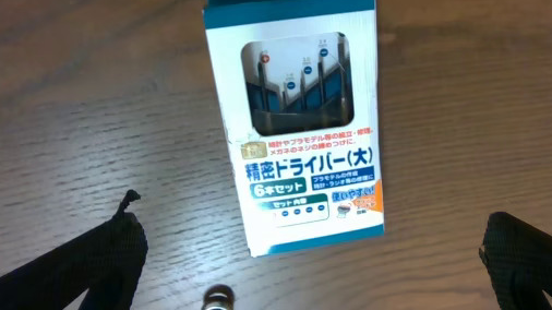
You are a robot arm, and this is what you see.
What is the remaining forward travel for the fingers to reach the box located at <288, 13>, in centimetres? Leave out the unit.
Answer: 8.7
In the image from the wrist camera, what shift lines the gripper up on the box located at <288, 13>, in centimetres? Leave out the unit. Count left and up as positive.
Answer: (+1.0, +4.6)
